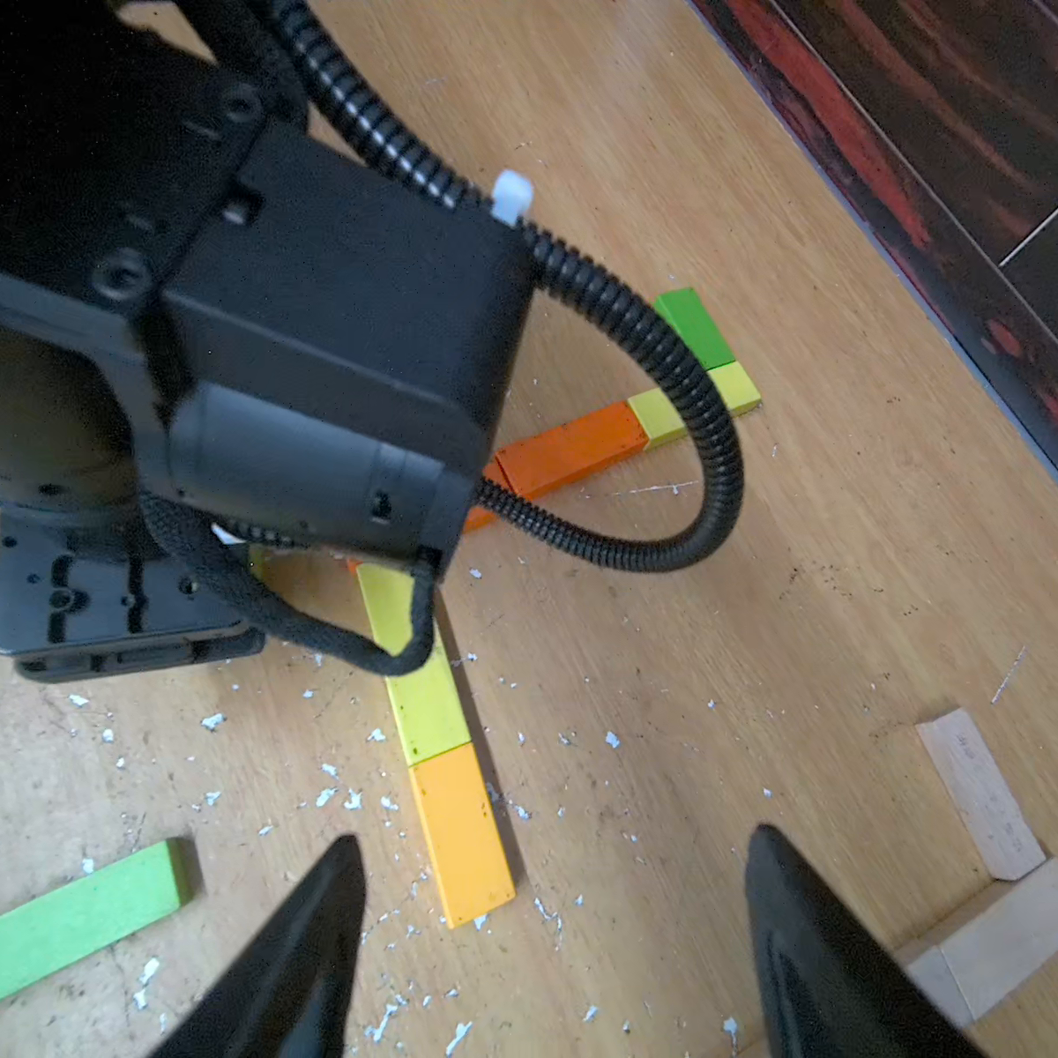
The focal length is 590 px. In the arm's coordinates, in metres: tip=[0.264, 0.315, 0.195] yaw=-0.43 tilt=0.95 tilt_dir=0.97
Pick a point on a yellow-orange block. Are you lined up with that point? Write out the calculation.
Yellow-orange block: pixel (465, 846)
Spot straight below the gripper: (449, 850)
Offset right in the image ≈ 0.006 m
Offset up in the image ≈ 0.002 m
Image right, in the arm's axes = (cos(yaw), sin(yaw)) = (cos(-0.43), sin(-0.43)) = (0.909, -0.417)
Image up, in the arm's axes = (-sin(yaw), cos(yaw)) = (0.417, 0.909)
Move = offset right × image right + offset up × image up = 0.006 × (0.909, -0.417) + 0.002 × (0.417, 0.909) = (0.006, -0.001) m
Target = tip + move = (0.264, 0.315) + (0.006, -0.001) = (0.270, 0.314) m
Distance to move = √(0.006² + (-0.001)²) = 0.006 m
Lined up (within 0.02 m)? 0.006 < 0.02, so yes
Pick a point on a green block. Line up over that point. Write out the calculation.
Green block: pixel (77, 920)
Spot straight below the gripper: (449, 850)
Offset right in the image ≈ -0.132 m
Offset up in the image ≈ -0.022 m
Image right, in the arm's axes = (cos(yaw), sin(yaw)) = (cos(-0.43), sin(-0.43)) = (0.909, -0.417)
Image up, in the arm's axes = (-sin(yaw), cos(yaw)) = (0.417, 0.909)
Move = offset right × image right + offset up × image up = -0.132 × (0.909, -0.417) + (-0.022) × (0.417, 0.909) = (-0.129, 0.035) m
Target = tip + move = (0.264, 0.315) + (-0.129, 0.035) = (0.135, 0.350) m
Distance to move = √((-0.129)² + 0.035²) = 0.134 m
Lined up to begin with (within 0.02 m)? 0.134 ≥ 0.02, so no
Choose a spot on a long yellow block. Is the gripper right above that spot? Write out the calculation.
Long yellow block: pixel (423, 692)
Spot straight below the gripper: (449, 850)
Offset right in the image ≈ -0.016 m
Offset up in the image ≈ 0.059 m
Image right, in the arm's axes = (cos(yaw), sin(yaw)) = (cos(-0.43), sin(-0.43)) = (0.909, -0.417)
Image up, in the arm's axes = (-sin(yaw), cos(yaw)) = (0.417, 0.909)
Move = offset right × image right + offset up × image up = -0.016 × (0.909, -0.417) + 0.059 × (0.417, 0.909) = (0.010, 0.060) m
Target = tip + move = (0.264, 0.315) + (0.010, 0.060) = (0.274, 0.375) m
Distance to move = √(0.010² + 0.060²) = 0.061 m
Lined up (within 0.02 m)? 0.061 ≥ 0.02, so no
